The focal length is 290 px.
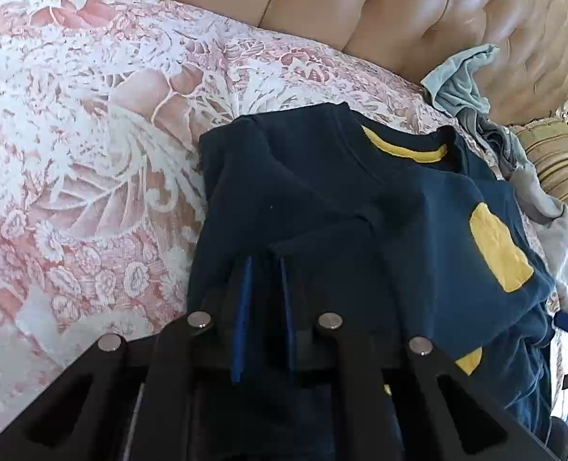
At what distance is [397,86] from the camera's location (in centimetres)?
36.5

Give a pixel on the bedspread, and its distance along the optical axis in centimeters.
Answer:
(25,180), 8.6 centimeters

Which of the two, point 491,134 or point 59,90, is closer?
point 59,90

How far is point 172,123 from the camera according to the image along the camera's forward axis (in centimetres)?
14.8

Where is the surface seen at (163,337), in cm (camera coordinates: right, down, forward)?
(-3.2, 3.0, 7.2)

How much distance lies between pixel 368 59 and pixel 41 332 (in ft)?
1.617

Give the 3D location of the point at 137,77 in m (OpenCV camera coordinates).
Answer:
(-0.091, -0.094, 0.149)

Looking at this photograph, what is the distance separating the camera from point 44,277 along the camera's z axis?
7.9cm

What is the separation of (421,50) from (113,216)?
487 mm

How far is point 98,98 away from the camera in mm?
125

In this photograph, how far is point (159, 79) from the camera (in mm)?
159

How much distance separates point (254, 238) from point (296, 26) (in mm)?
358

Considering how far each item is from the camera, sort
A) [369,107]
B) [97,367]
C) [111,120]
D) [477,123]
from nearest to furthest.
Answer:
1. [97,367]
2. [111,120]
3. [369,107]
4. [477,123]

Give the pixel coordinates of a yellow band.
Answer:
[410, 153]

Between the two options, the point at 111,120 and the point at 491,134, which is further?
the point at 491,134

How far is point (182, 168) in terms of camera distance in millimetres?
138

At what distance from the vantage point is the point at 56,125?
104 mm

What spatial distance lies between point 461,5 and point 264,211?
46.6cm

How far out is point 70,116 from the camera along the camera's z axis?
0.110 meters
